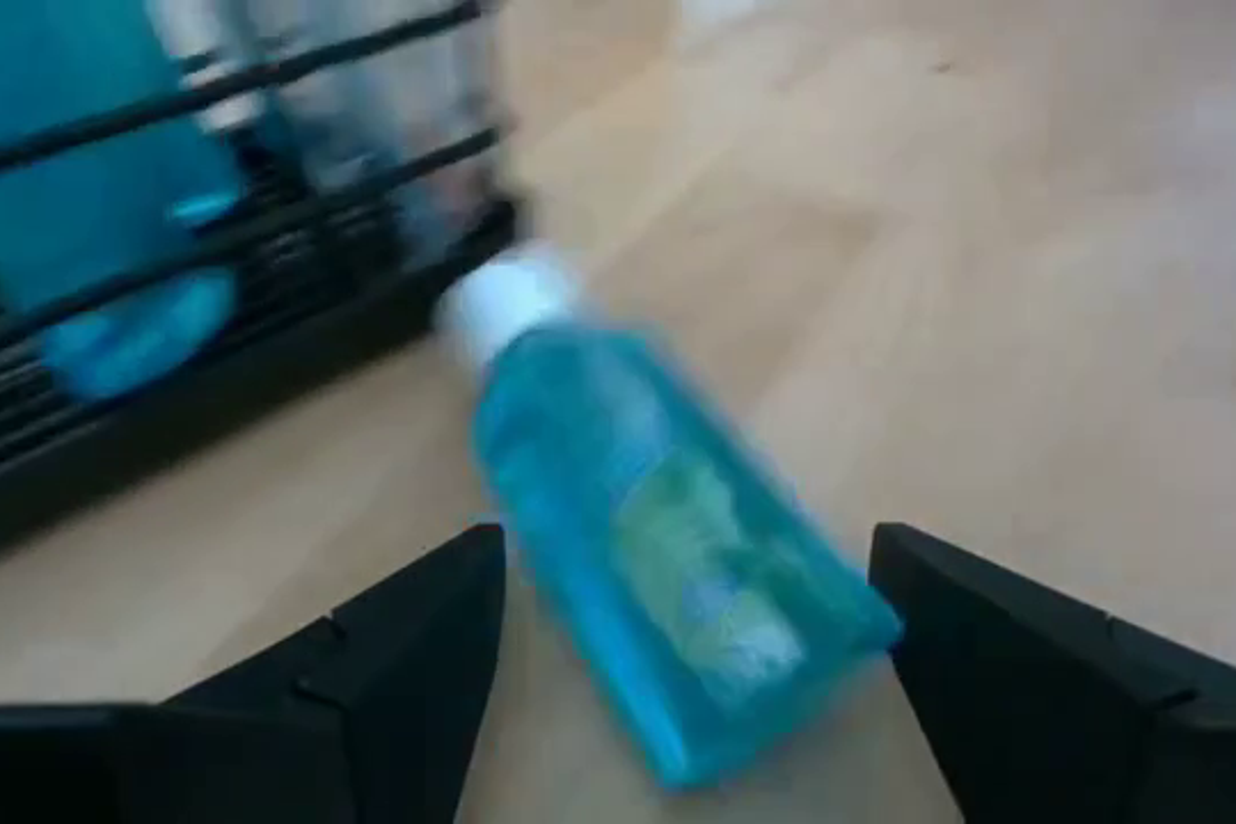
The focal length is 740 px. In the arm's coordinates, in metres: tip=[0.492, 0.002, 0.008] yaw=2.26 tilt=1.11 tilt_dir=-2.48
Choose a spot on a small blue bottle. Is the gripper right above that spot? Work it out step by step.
Small blue bottle: pixel (664, 561)
Where the gripper would land: (683, 548)
Error right in the image ≈ -0.004 m
Error up in the image ≈ -0.010 m
Image right, in the arm's axes = (cos(yaw), sin(yaw)) = (cos(2.26), sin(2.26)) = (-0.636, 0.772)
Image up, in the arm's axes = (-sin(yaw), cos(yaw)) = (-0.772, -0.636)
Move = error right × image right + error up × image up = -0.004 × (-0.636, 0.772) + (-0.010) × (-0.772, -0.636) = (0.010, 0.003) m
New position = tip + move = (0.492, 0.002) + (0.010, 0.003) = (0.502, 0.005) m
Distance to move = √(0.010² + 0.003²) = 0.010 m
Lined up (within 0.02 m)? 0.010 < 0.02, so yes
